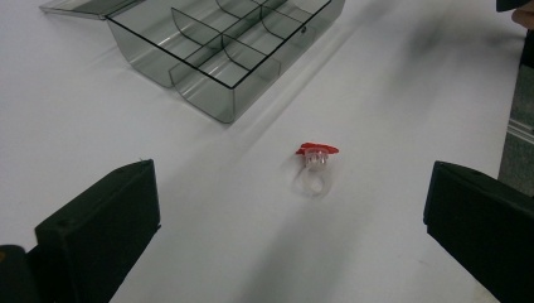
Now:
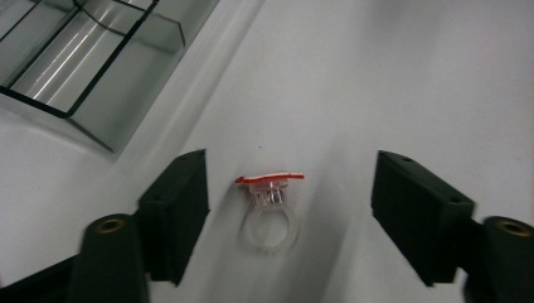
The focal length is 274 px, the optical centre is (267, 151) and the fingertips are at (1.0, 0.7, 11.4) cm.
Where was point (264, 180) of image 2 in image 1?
[317, 147]
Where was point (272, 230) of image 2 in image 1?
[314, 184]
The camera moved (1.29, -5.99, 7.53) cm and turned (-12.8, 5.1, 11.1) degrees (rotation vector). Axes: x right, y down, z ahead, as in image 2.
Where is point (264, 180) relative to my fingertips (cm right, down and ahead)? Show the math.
Same point in image 1: (317, 147)
Lens distortion: small
Without the rotation = (317, 147) rotated by (12.8, -5.1, -11.1) degrees = (286, 78)
Disparity in y = 78 - 180 = -102 px
Pixels from centre = 78 - 151 = -73 px
Depth = (focal length * move down - pixels from centre * move ahead) / disparity = (274 * (-5.99) - (-73) * 7.53) / (-102) = (-1641.26 - (-549.69)) / (-102) = -1091.57 / (-102) = 10.7 cm
Right of the camera = (x - centre x) * depth / focal length = (264 - 267) * 10.7 / 274 = -0.1 cm
Down from the camera = (y - centre y) * depth / focal length = (180 - 151) * 10.7 / 274 = 1.1 cm
Offset = (right, down, depth) - fingertips = (-0.1, 1.1, 10.7) - (1.0, 0.7, 11.4) = (-1.1, 0.4, -0.7) cm
Between the fingers? yes
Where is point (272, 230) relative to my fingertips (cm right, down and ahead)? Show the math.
Same point in image 1: (314, 184)
Lens distortion: small
Without the rotation = (314, 184) rotated by (12.8, -5.1, -11.1) degrees = (289, 116)
Disparity in y = 116 - 230 = -114 px
Pixels from centre = 116 - 151 = -35 px
Depth = (focal length * move down - pixels from centre * move ahead) / disparity = (274 * (-5.99) - (-35) * 7.53) / (-114) = (-1641.26 - (-263.55)) / (-114) = -1377.71 / (-114) = 12.1 cm
Right of the camera = (x - centre x) * depth / focal length = (272 - 267) * 12.1 / 274 = 0.2 cm
Down from the camera = (y - centre y) * depth / focal length = (230 - 151) * 12.1 / 274 = 3.5 cm
Offset = (right, down, depth) - fingertips = (0.2, 3.5, 12.1) - (1.0, 0.7, 11.4) = (-0.8, 2.8, 0.7) cm
Between the fingers? no
